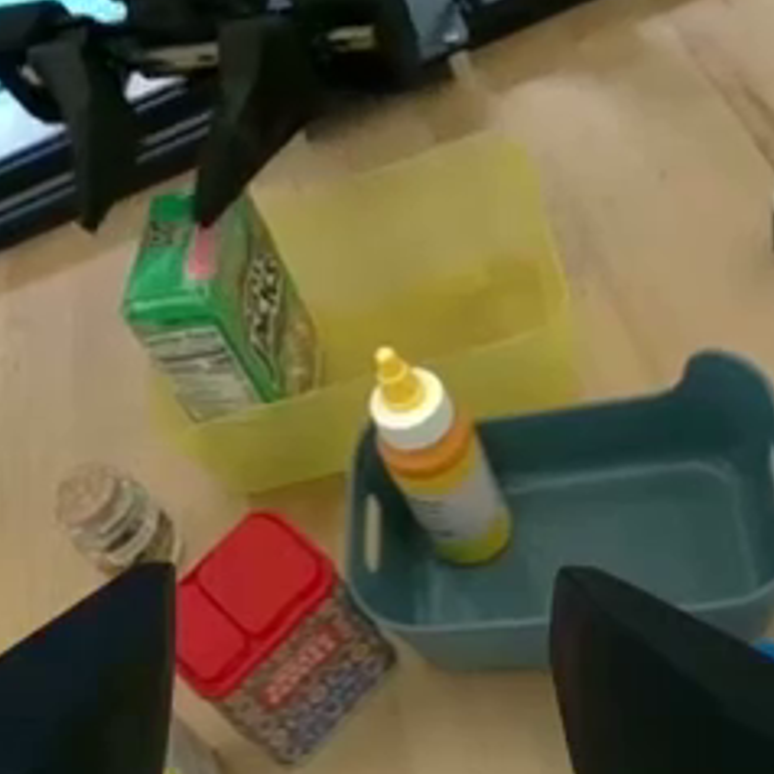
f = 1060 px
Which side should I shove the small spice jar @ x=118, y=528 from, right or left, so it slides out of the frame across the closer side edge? right
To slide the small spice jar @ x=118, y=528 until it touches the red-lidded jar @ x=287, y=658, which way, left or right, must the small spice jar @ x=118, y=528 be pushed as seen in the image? right
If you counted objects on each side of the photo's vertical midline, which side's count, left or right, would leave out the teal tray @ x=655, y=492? left
